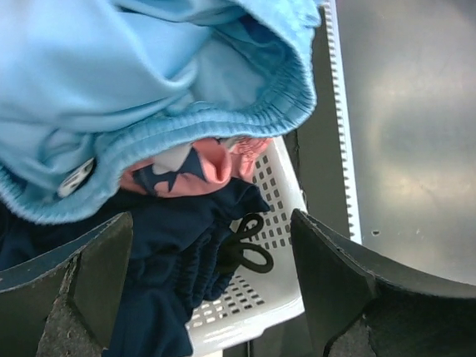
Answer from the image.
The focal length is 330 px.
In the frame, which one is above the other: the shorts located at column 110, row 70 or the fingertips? The shorts located at column 110, row 70.
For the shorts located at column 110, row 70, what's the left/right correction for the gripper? Left by 4.7 centimeters.
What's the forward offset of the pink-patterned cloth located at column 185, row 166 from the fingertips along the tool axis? About 6.3 centimeters.
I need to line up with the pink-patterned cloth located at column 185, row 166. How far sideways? Left by 1.7 centimeters.
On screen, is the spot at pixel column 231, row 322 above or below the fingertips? Below.
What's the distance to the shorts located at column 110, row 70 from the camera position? About 15.3 centimeters.
